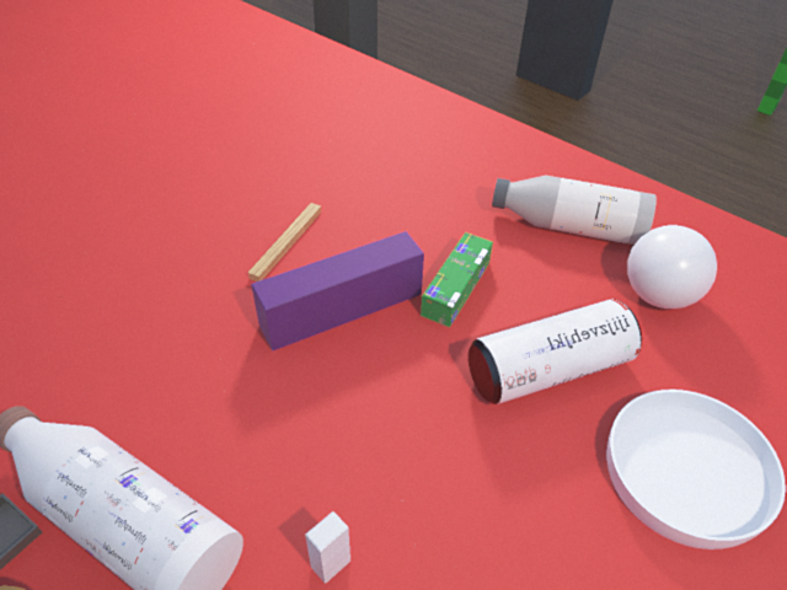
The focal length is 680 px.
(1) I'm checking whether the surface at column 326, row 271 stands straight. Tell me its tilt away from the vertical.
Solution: 90 deg
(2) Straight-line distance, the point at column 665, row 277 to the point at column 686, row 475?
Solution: 165 mm
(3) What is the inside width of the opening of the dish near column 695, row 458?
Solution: 118 mm
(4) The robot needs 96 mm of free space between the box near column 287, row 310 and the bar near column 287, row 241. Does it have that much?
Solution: no
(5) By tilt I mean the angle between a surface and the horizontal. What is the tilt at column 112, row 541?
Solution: 43 deg
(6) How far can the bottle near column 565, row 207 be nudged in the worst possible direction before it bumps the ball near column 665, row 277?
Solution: 16 mm
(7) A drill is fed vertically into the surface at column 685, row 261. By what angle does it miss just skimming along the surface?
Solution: 52 deg
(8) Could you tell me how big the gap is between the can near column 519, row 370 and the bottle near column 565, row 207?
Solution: 105 mm
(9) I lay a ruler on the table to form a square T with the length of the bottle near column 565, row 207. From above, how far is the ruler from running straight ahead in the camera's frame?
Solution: 15 deg
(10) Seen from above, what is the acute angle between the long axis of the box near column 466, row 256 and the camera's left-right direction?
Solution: 62 deg
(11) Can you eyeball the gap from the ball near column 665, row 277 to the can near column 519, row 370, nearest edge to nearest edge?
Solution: 38 mm
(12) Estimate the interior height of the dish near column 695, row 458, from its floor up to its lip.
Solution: 17 mm
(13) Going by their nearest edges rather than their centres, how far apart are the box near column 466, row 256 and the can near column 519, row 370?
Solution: 44 mm
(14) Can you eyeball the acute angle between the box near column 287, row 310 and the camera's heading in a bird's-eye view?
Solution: 61 deg
